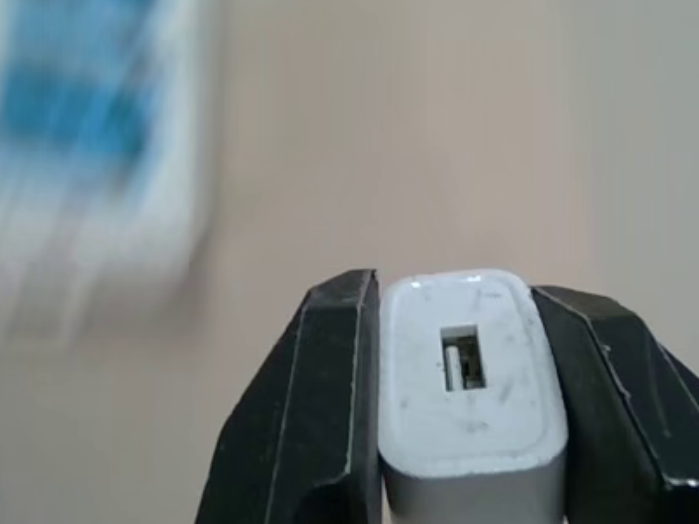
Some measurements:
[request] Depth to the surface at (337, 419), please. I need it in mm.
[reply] 66 millimeters
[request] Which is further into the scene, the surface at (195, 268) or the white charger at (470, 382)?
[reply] The surface at (195, 268)
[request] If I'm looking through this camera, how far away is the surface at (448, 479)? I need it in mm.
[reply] 74 millimeters
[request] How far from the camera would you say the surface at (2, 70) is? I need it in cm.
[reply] 16.8 centimeters
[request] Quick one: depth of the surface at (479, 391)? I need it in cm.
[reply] 8.1 centimeters
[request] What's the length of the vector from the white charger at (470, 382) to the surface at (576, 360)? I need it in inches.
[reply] 0.6 inches
